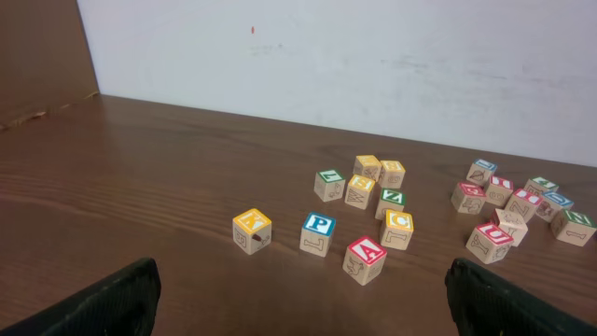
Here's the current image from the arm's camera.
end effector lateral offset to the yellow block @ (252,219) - Left by 2.0 inches
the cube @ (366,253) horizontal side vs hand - Right
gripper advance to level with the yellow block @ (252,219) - 7.5 inches
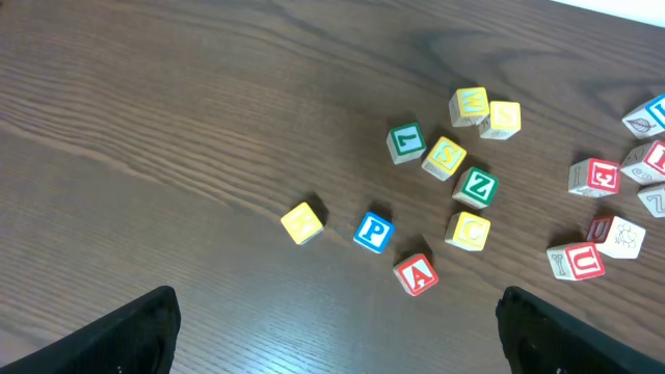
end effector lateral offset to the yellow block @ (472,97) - Right by 5.6 inches
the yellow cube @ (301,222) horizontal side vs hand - Left
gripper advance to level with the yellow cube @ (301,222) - 8.2 inches
